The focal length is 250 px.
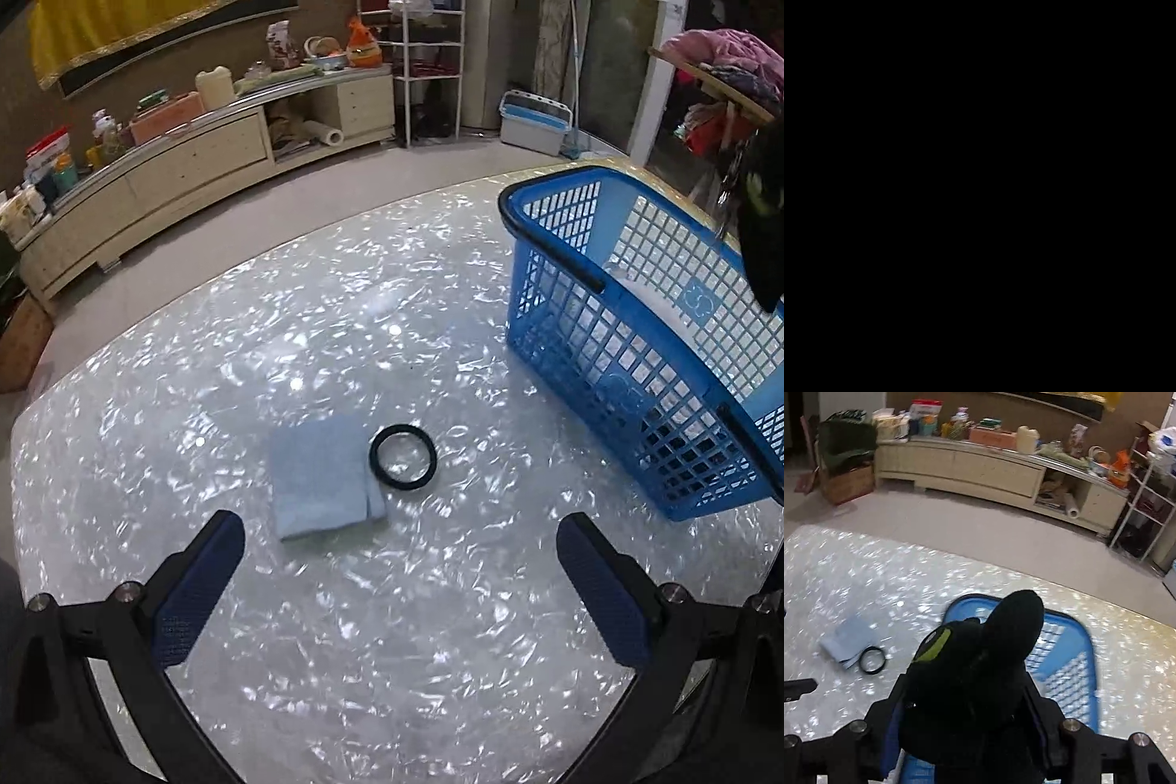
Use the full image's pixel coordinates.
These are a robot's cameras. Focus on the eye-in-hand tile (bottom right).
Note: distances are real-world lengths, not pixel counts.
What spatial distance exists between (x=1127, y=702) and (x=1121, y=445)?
175.4 centimetres

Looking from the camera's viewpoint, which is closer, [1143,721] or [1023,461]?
[1143,721]

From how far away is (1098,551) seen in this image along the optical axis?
1.480 m

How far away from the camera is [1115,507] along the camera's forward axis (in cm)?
140.2

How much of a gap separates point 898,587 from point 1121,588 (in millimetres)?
1307

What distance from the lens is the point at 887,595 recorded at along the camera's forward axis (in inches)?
15.31

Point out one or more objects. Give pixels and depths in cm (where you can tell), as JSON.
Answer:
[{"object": "cloth", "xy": [851, 642], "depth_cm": 31.1}, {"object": "blue plastic basket", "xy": [1075, 675]}, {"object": "wire shelf rack", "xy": [1150, 496]}, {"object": "ring", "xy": [873, 660]}, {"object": "black plush toy", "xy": [983, 675], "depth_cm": 8.5}]

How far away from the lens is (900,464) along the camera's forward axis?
1.444m

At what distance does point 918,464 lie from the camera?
56.41 inches

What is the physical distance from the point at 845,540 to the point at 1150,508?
5.839 feet

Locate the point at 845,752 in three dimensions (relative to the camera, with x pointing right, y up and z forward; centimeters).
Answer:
(-4.0, -4.9, 5.3)

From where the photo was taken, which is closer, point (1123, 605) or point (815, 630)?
point (815, 630)

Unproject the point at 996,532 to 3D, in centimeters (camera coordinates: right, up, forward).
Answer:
(9.6, 31.9, 137.4)

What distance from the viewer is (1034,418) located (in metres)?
1.359

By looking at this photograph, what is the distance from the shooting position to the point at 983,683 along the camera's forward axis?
84 mm

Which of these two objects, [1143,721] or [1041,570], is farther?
[1041,570]

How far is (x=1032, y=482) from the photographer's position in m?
1.418

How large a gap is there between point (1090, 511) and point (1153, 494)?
527 mm
